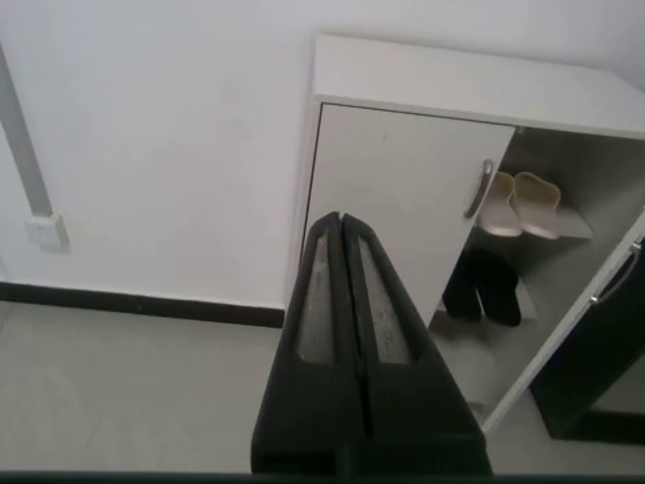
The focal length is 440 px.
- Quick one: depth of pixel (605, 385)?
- Approximately 0.739 meters.
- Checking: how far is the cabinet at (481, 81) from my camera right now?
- Approximately 0.532 meters.
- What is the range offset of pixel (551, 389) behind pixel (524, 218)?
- Approximately 0.264 meters.
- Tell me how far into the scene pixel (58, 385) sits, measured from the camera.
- Approximately 0.828 meters.
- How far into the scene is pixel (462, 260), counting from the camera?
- Approximately 0.802 meters.
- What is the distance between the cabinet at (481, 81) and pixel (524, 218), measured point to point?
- Approximately 0.200 meters.
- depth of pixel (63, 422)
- Approximately 0.779 meters.
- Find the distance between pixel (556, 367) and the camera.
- Approximately 0.868 meters.
